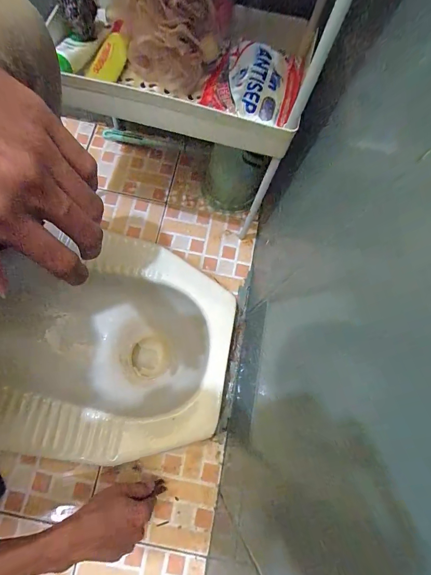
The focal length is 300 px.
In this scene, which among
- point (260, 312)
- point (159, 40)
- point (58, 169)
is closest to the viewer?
point (58, 169)

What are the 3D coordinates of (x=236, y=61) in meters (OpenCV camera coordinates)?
(0.027, -0.319, 0.445)

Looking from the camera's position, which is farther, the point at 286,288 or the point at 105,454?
the point at 286,288

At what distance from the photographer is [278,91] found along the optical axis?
1.387ft

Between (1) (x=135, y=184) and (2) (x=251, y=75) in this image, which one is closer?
(2) (x=251, y=75)

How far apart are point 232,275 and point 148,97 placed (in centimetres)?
33.3

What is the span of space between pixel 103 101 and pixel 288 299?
42.4cm

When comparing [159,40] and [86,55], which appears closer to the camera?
[159,40]

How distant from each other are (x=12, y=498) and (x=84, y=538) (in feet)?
0.645

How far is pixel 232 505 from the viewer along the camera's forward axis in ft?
1.569

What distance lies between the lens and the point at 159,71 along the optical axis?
43.7 centimetres

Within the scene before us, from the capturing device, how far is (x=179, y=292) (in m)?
0.546

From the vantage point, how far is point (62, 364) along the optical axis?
58.9 centimetres

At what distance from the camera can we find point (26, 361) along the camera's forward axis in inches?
22.15

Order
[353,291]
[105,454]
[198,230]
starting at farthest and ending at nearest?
1. [198,230]
2. [353,291]
3. [105,454]

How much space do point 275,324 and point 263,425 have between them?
178 millimetres

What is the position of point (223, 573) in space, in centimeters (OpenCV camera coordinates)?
(1.1, 44.2, 44.9)

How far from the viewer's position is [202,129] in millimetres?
397

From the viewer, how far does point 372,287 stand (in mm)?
506

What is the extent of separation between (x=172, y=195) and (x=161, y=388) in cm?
41.4

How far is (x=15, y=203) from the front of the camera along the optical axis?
13.4cm

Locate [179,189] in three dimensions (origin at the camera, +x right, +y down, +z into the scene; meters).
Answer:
(-0.081, -0.214, 0.666)

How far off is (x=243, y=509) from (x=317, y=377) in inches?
9.66
